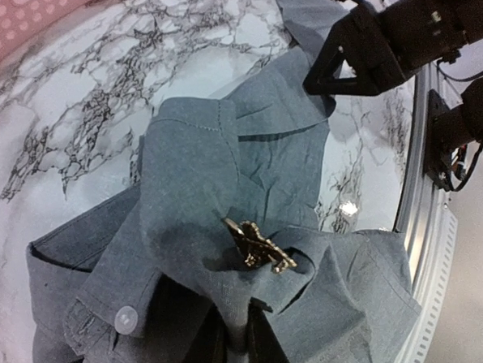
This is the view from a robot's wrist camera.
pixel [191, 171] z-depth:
12.6 centimetres
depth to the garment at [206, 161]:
13.9 centimetres
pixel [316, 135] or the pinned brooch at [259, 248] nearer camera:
The pinned brooch at [259, 248]
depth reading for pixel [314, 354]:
17.0 centimetres
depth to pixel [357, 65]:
19.0 centimetres
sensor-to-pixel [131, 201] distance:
18.3 centimetres
